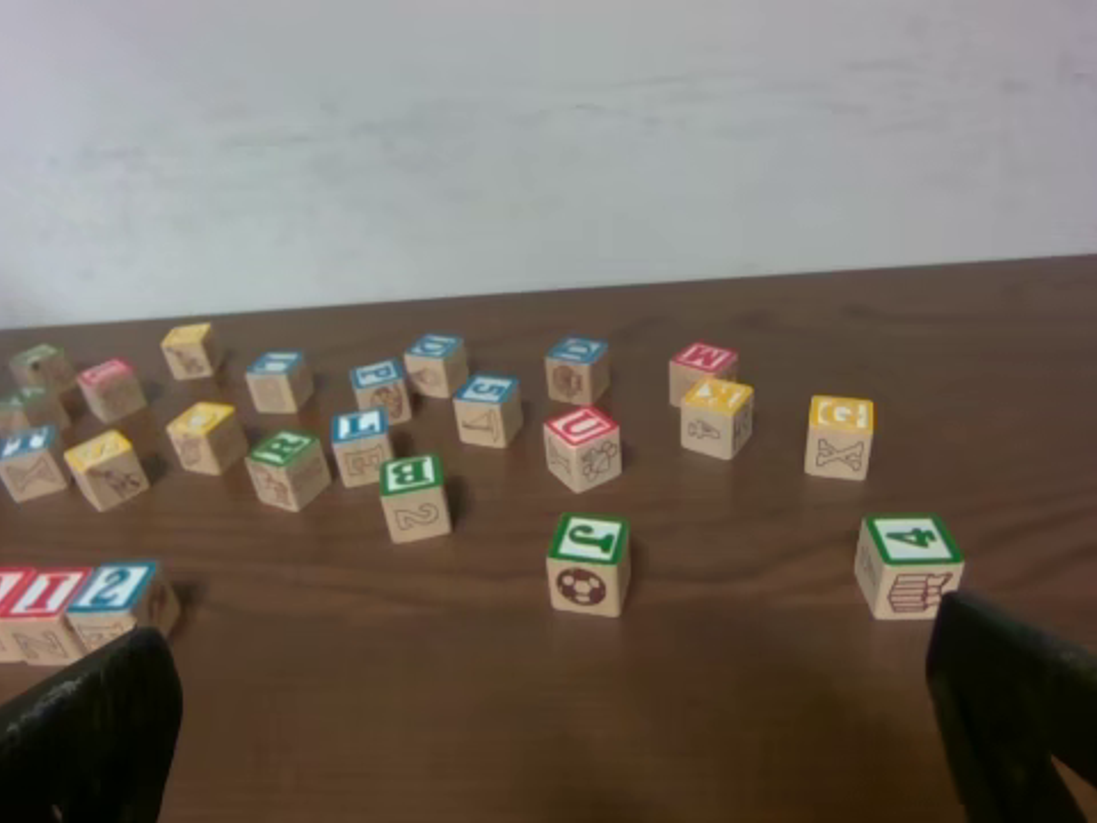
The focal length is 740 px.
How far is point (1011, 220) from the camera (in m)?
0.56
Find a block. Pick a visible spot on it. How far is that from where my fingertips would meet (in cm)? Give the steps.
Where the fingertips would meet: at (530, 680), depth ≈ 9.5 cm
Block: at (908, 556), depth ≈ 28.8 cm
Ahead = object depth − fingertip depth = 28.8 − 9.5 = 19.3 cm
Right of the fingertips ≈ 14.7 cm
Down from the fingertips ≈ 2.3 cm
Straight-line distance = √(ahead² + right² + down²) = √(19.3² + 14.7² + 2.3²) = 24.4 cm
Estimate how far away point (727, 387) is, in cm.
40.4
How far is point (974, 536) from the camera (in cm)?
33.5
